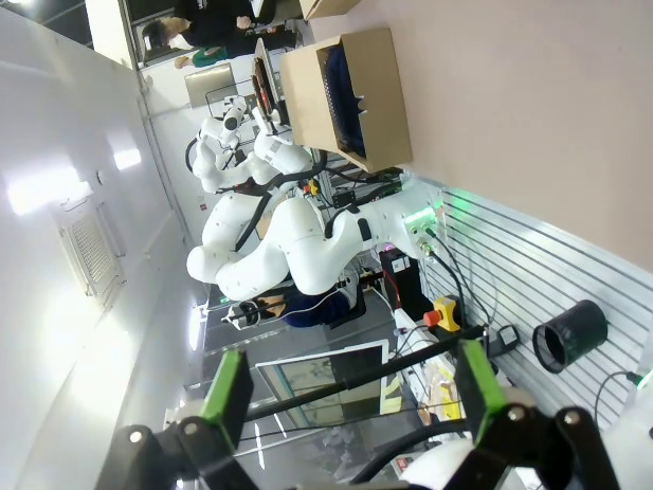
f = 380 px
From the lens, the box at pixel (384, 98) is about 23 in away.
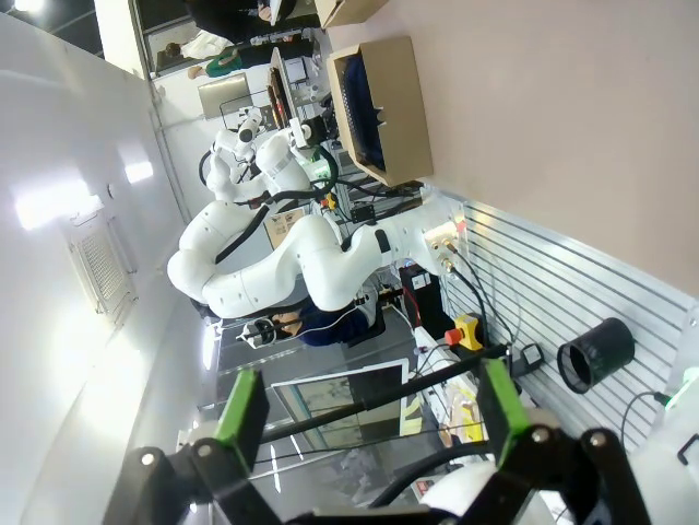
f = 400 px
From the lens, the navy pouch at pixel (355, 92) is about 26 in away.
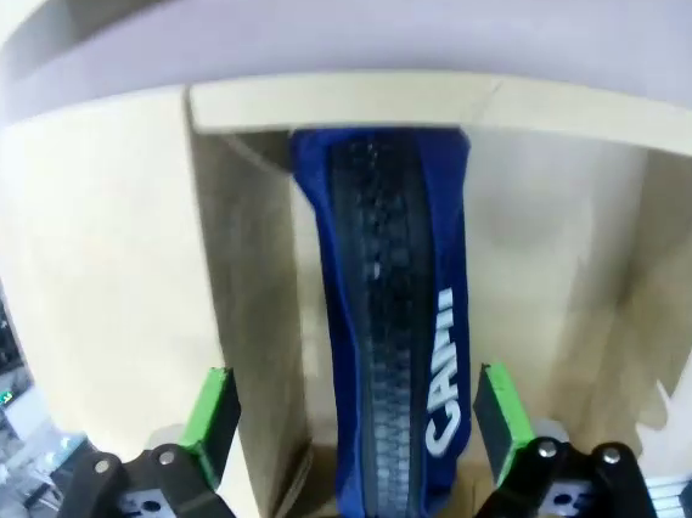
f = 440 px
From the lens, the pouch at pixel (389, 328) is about 6 in away.
